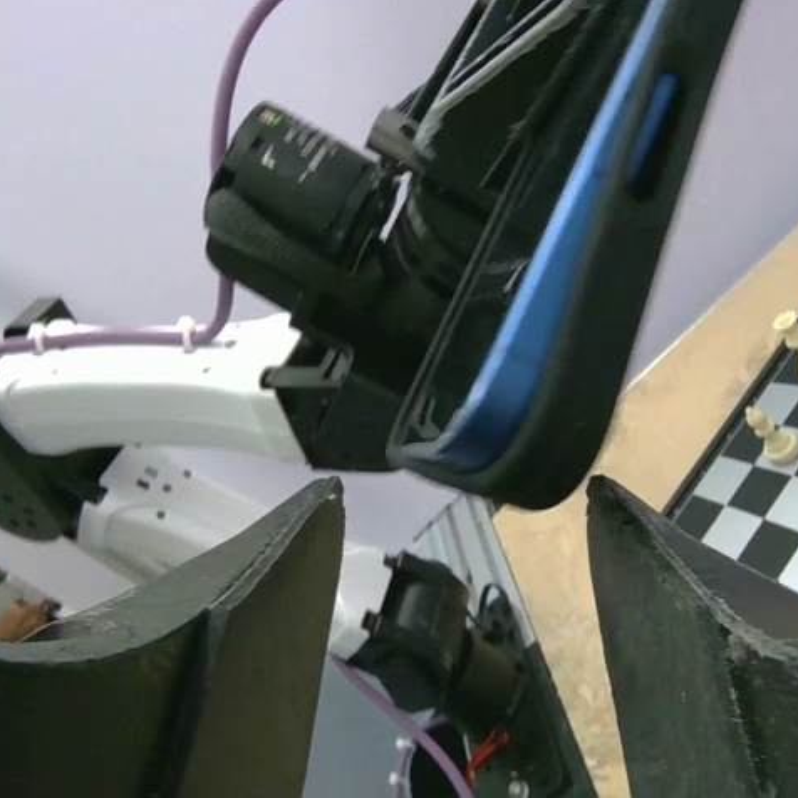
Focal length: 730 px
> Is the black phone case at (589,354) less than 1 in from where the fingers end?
nope
